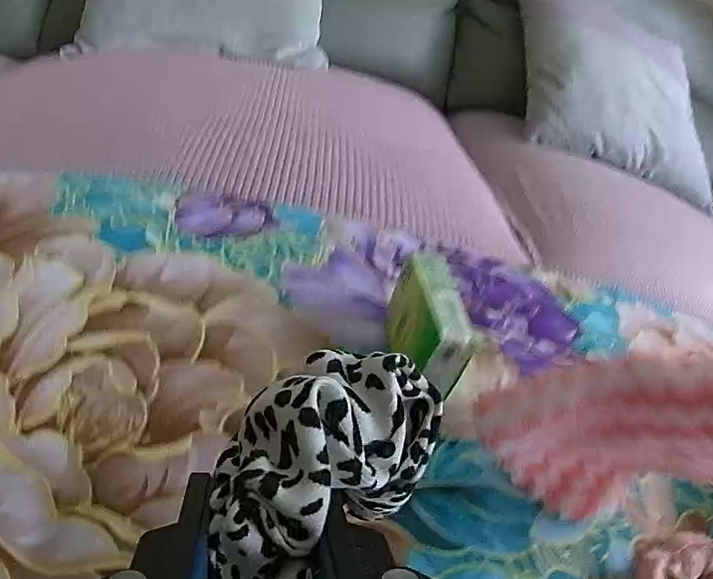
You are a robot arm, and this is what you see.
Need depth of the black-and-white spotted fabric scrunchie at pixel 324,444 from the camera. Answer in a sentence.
Looking through the camera, the black-and-white spotted fabric scrunchie at pixel 324,444 is about 9.7 cm away.
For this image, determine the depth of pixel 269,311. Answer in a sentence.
The camera sees pixel 269,311 at a depth of 26.3 cm.
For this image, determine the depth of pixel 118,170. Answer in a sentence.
From the lens, pixel 118,170 is about 36.5 cm away.
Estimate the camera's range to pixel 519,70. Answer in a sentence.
Pixel 519,70 has a depth from the camera of 85.2 cm.
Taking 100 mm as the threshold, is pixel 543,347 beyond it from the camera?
Yes.
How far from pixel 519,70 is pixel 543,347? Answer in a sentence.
Measured in 3D, the distance from pixel 543,347 to pixel 519,70 is 73.5 cm.
